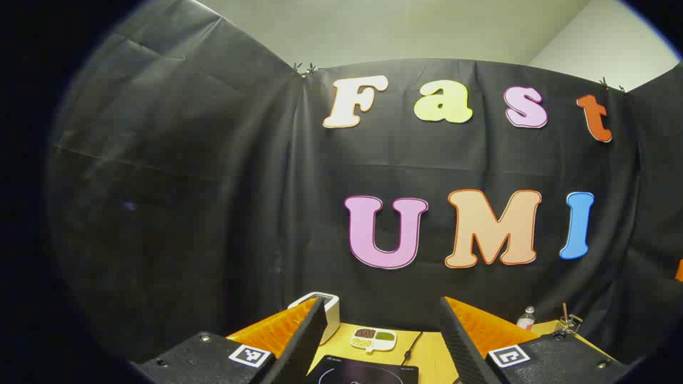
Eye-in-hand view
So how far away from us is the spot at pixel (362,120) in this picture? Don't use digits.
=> eighty-nine centimetres
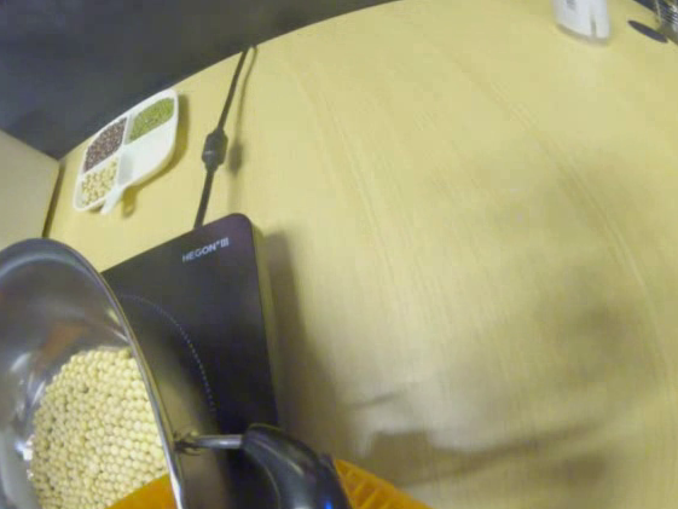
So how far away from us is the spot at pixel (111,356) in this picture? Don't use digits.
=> twenty centimetres
